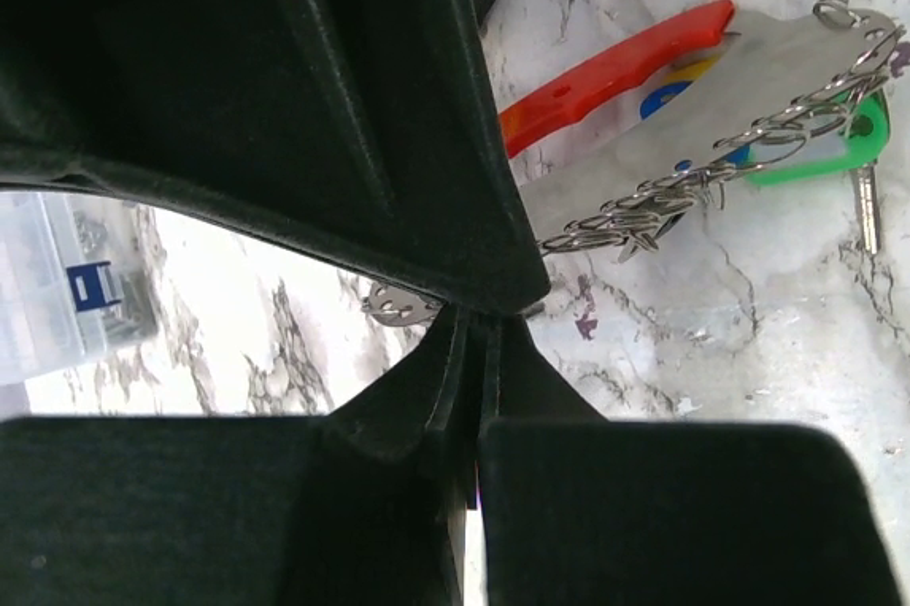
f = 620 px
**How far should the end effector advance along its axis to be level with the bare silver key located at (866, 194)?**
0.05 meters

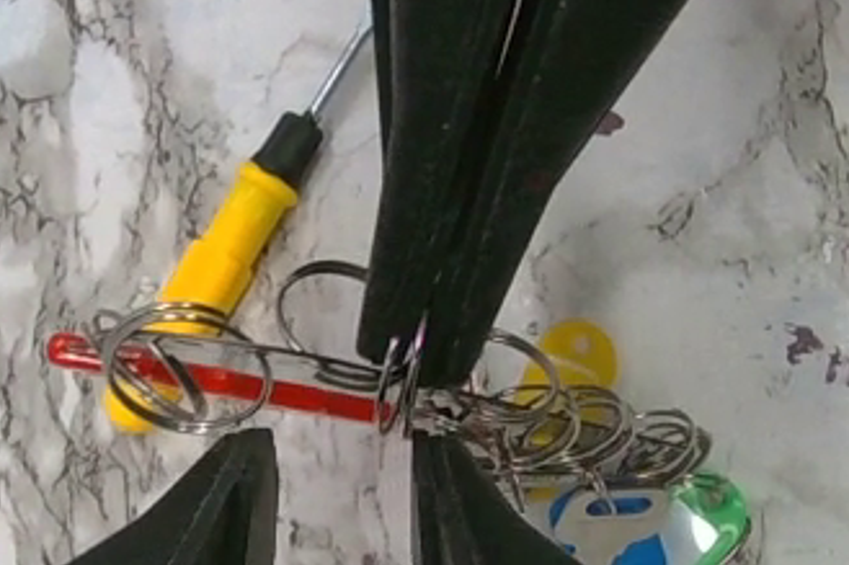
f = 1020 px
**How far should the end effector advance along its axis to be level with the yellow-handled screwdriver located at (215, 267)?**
0.11 meters

